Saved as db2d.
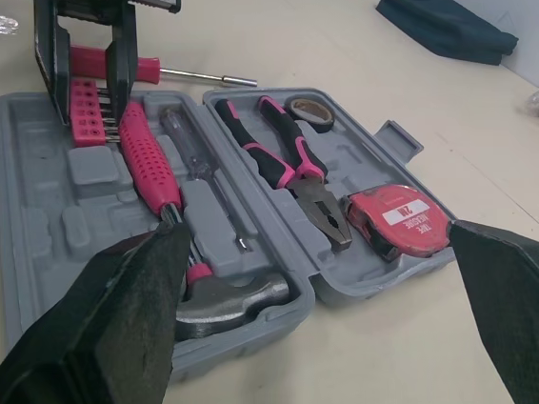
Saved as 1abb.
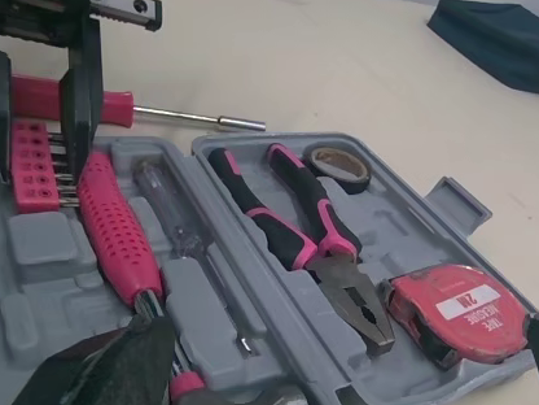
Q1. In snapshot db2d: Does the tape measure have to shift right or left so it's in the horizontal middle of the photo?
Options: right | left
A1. left

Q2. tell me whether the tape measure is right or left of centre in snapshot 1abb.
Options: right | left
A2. right

